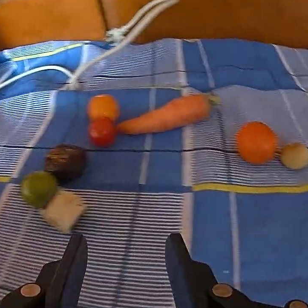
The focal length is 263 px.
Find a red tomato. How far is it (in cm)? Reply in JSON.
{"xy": [102, 130], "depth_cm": 25.7}
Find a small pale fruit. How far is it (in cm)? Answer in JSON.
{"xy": [295, 156], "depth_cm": 19.6}
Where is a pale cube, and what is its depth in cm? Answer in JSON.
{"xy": [65, 210], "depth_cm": 18.8}
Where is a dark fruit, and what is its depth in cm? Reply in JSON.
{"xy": [66, 161], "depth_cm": 23.2}
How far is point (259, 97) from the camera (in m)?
0.275
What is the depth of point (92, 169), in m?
0.248
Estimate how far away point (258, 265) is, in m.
0.156
